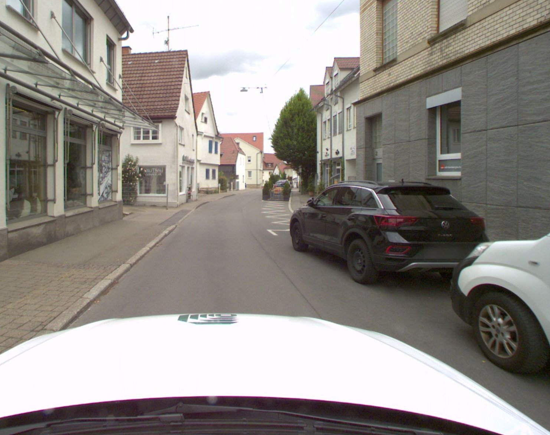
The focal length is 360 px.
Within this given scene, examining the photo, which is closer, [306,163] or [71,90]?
[71,90]

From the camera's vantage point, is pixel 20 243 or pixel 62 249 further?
pixel 62 249

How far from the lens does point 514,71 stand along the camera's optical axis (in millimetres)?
7193

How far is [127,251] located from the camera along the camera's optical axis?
728 centimetres

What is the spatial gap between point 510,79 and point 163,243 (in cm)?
777

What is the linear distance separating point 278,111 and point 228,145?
20325 mm

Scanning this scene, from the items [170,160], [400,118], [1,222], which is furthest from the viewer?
[170,160]

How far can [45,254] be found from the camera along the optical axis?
21.1 ft

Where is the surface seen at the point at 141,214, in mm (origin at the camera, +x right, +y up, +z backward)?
(-6250, 117, -16045)

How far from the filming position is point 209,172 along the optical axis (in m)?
37.5

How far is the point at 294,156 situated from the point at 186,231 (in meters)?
24.8

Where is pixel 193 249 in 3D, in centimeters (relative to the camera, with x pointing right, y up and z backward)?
(-188, -72, -812)

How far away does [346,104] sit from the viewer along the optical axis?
2551 cm

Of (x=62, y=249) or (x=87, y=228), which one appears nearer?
(x=62, y=249)

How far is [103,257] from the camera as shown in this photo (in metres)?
6.52

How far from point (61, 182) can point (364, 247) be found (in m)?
6.88

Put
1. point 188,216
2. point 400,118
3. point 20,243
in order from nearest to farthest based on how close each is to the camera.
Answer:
point 20,243 → point 400,118 → point 188,216

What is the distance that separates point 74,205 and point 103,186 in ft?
6.65

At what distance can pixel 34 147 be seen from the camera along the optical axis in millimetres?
7382

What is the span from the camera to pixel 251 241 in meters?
9.37

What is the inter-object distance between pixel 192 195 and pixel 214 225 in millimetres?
10564

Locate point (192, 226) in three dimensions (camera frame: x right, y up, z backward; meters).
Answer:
(-2.89, -0.31, -12.27)

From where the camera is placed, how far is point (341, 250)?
21.3 ft
